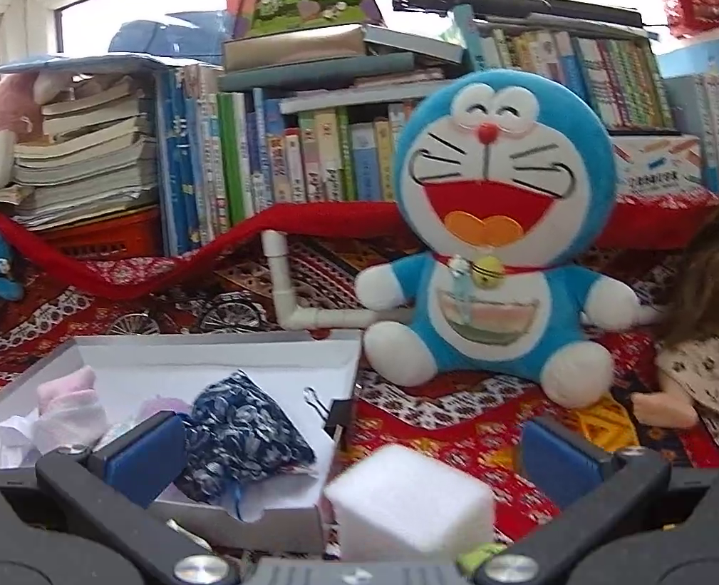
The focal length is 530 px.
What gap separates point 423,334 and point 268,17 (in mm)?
431

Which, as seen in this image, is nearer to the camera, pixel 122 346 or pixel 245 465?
pixel 245 465

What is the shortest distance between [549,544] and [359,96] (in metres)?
0.53

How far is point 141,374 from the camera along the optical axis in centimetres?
46.8

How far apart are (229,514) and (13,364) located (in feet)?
1.40

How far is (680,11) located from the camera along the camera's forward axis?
1.586 feet

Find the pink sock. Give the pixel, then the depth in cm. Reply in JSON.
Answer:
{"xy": [69, 402], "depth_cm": 33.5}

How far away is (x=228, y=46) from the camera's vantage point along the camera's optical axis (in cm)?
55.2

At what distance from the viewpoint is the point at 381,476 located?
231 mm

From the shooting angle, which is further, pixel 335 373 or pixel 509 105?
pixel 335 373

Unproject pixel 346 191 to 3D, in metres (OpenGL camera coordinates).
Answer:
(-0.014, 0.111, -0.579)

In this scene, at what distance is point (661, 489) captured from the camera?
75mm

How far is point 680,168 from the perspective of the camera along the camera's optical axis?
0.47m

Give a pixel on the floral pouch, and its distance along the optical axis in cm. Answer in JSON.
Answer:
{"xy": [244, 430], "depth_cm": 29.5}

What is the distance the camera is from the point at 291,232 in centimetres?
52.5

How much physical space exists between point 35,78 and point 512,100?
22.69 inches

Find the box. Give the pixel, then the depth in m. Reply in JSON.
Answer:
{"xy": [194, 352], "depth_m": 0.475}

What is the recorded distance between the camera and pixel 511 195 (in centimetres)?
34.8

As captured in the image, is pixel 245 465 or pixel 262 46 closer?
pixel 245 465

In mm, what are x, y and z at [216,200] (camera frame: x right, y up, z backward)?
(-159, 103, -574)

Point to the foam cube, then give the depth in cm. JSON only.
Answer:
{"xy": [411, 509], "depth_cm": 21.1}
